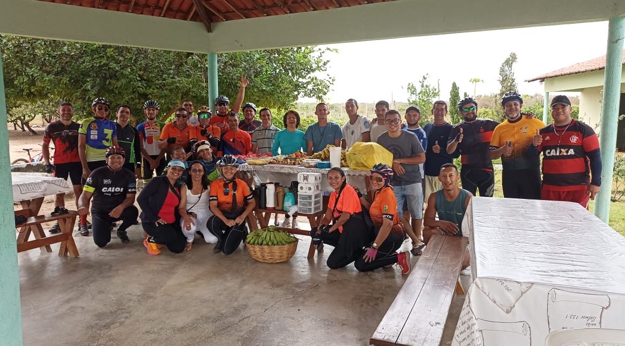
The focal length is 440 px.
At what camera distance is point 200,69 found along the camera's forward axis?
10320 mm

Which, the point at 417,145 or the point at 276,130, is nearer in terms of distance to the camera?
the point at 417,145

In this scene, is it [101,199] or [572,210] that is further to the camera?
[101,199]

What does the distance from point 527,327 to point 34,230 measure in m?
5.80

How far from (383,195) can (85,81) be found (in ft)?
23.6

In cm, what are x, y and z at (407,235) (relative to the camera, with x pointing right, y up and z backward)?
(119, -79, -550)

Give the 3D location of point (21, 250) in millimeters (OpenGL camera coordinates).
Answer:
(-3032, -802, -4578)

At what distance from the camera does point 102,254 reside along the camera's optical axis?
5.38m

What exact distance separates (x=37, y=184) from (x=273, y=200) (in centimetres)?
274

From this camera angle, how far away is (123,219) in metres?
5.91

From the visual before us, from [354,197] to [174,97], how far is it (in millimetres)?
6184

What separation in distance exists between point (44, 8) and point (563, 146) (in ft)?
22.8

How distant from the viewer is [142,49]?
9.33m

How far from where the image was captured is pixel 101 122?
6.29 meters

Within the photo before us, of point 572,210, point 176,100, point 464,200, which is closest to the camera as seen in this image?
point 572,210

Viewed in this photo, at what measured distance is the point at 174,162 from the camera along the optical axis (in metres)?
5.48

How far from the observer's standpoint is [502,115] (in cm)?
1841

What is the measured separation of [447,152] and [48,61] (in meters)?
8.17

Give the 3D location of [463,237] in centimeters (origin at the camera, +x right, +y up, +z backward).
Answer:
(145, -62, -423)

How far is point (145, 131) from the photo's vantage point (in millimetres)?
7062

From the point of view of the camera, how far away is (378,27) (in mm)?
6332

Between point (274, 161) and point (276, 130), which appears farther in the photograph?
point (276, 130)

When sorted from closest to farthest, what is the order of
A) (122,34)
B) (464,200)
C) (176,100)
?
(464,200) → (122,34) → (176,100)
